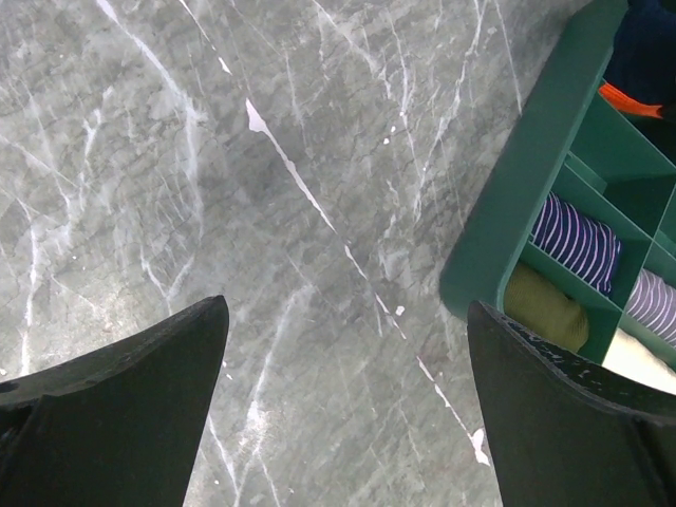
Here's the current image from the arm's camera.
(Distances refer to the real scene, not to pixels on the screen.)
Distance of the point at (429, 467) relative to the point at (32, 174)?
I'd say 32.4 cm.
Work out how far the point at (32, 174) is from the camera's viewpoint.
Somewhere near 25.9 cm.
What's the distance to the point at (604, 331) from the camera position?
It's about 31.5 cm away.
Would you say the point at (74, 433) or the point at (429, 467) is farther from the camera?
The point at (429, 467) is the farther one.
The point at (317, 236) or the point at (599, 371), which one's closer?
Pretty sure it's the point at (599, 371).
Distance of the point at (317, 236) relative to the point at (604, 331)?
21.6 cm
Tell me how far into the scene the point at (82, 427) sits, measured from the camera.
It's roughly 7.5 cm from the lens.
